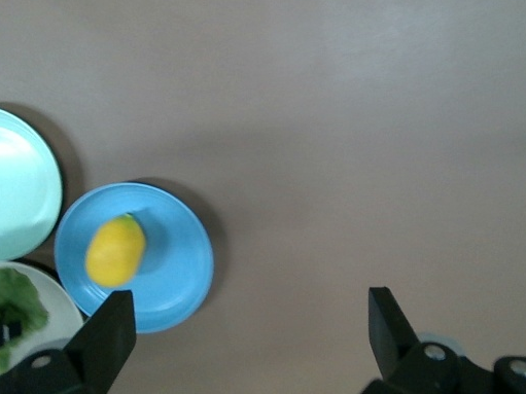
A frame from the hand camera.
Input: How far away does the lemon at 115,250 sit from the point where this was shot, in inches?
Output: 18 in
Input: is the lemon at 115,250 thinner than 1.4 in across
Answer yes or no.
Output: No
